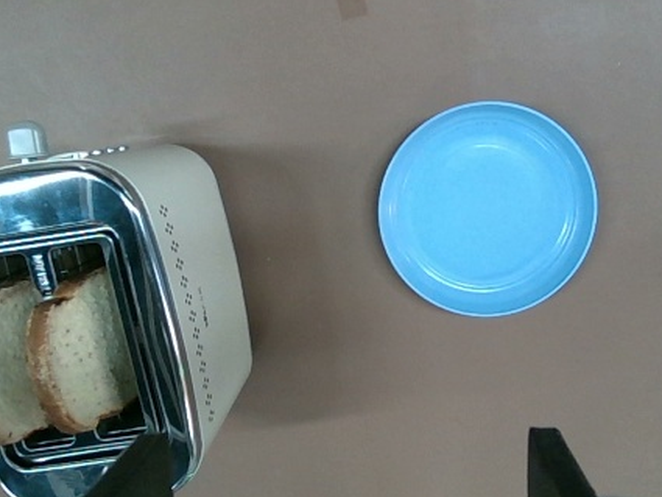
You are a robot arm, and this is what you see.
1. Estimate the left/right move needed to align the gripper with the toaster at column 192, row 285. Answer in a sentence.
The horizontal offset in the image from the tool tip to the toaster at column 192, row 285 is 13.7 cm to the left.
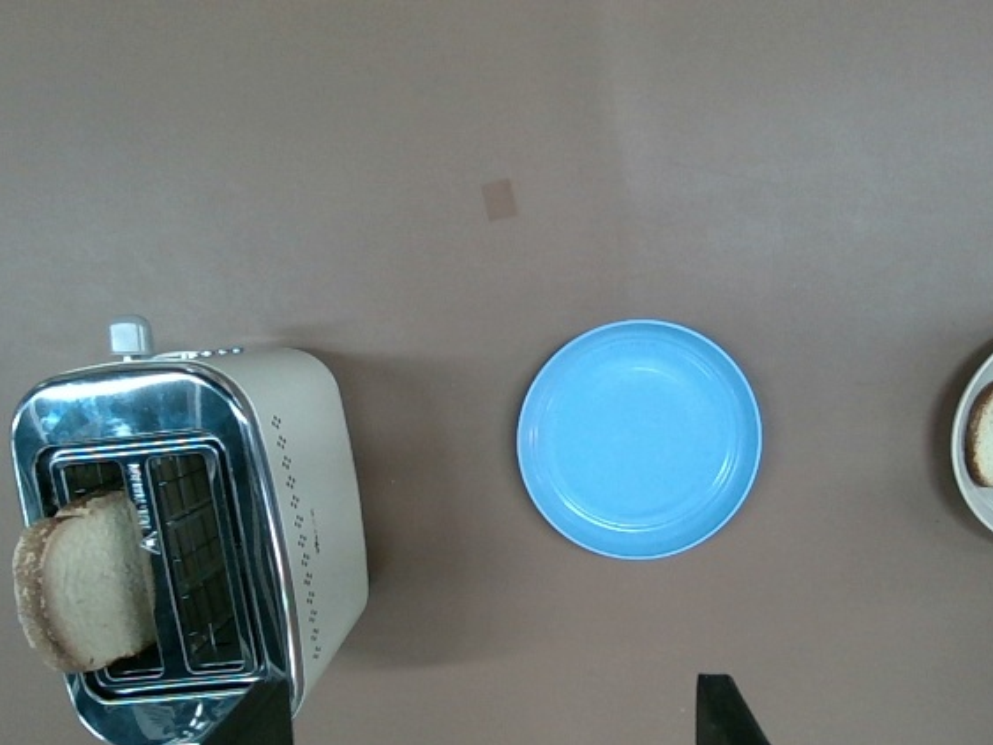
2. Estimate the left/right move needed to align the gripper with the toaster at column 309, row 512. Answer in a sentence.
The horizontal offset in the image from the tool tip to the toaster at column 309, row 512 is 14.7 cm to the left.
